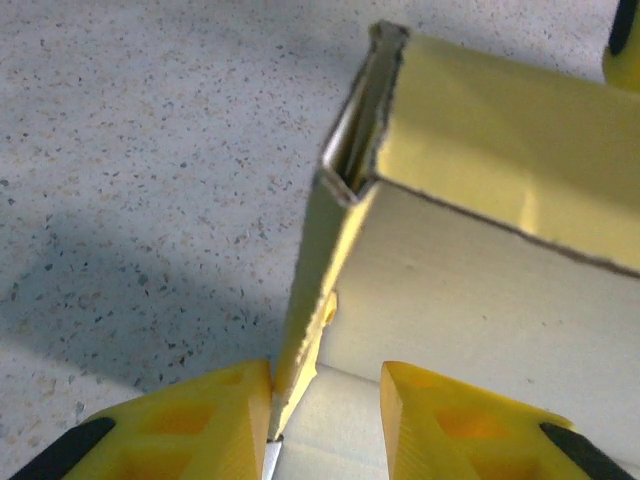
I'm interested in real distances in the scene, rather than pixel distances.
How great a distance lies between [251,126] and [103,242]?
0.10 metres

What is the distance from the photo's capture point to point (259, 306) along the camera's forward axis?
163 mm

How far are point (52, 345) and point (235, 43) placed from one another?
0.651 ft

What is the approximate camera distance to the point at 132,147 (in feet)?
0.65

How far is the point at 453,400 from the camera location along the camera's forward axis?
0.07 metres

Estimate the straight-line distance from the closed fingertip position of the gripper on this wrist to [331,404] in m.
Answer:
0.06

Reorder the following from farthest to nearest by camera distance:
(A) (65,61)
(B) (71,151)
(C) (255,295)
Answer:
(A) (65,61)
(B) (71,151)
(C) (255,295)

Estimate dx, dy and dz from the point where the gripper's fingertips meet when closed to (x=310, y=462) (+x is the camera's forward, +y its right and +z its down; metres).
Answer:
(0.044, -0.005, 0.045)

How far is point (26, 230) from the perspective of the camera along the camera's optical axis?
6.61 inches

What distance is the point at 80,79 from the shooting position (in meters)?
0.22

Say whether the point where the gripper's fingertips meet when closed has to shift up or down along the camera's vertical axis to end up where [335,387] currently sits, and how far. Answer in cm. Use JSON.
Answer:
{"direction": "down", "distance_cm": 2.3}

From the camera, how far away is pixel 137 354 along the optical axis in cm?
14.9

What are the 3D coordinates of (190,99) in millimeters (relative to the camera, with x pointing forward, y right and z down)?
(217, -73, -78)

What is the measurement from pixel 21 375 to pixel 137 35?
7.96 inches

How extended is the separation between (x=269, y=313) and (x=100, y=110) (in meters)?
0.14

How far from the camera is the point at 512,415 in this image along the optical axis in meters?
0.06

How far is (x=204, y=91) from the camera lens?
22.2cm

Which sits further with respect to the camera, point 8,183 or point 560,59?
point 560,59

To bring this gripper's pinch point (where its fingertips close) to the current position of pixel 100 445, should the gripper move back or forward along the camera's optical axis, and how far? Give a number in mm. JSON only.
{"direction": "back", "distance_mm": 36}

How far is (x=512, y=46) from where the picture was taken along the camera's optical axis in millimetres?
281

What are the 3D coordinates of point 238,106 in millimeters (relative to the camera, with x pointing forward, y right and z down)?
(219, -46, -75)

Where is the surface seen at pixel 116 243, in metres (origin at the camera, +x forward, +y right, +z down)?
(0.170, -0.089, 0.002)

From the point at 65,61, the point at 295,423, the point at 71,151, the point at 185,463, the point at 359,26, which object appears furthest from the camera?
the point at 359,26

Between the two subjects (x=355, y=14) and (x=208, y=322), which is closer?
(x=208, y=322)

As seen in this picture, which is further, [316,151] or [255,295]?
[316,151]

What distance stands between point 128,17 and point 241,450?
0.28 m

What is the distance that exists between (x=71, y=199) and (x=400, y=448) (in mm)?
177
